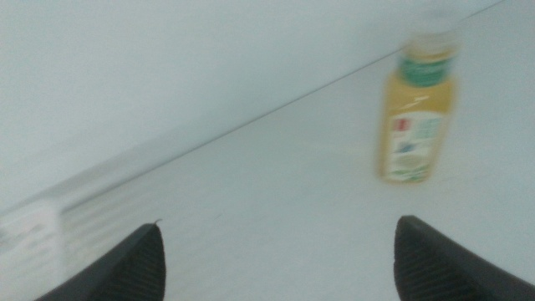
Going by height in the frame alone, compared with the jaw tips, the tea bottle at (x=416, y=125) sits higher.
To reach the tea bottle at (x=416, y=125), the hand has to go right.
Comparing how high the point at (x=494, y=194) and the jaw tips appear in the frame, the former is higher.
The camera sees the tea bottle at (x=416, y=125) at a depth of 0.349 m.
